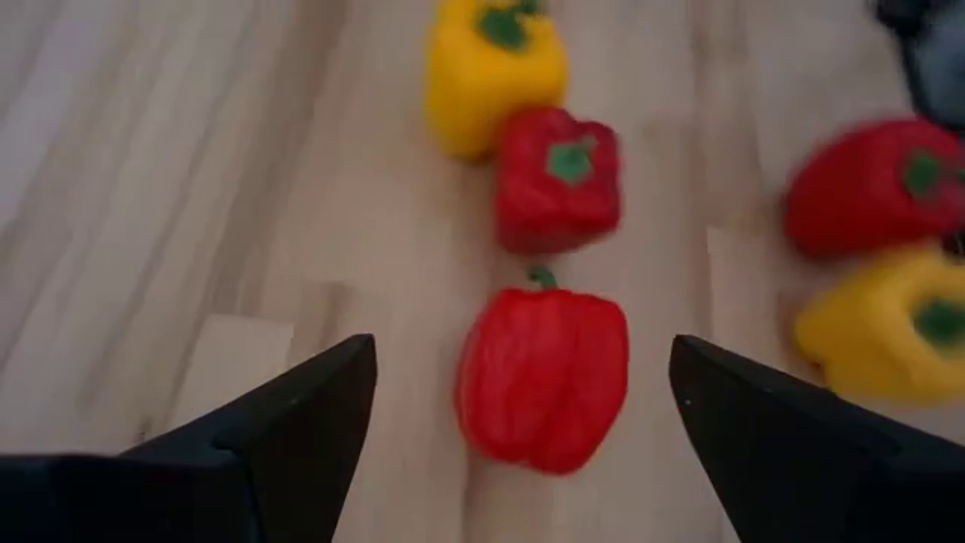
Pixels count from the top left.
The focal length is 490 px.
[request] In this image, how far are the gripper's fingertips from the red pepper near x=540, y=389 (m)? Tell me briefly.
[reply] Approximately 0.083m.
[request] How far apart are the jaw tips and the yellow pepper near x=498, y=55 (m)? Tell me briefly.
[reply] approx 0.169m
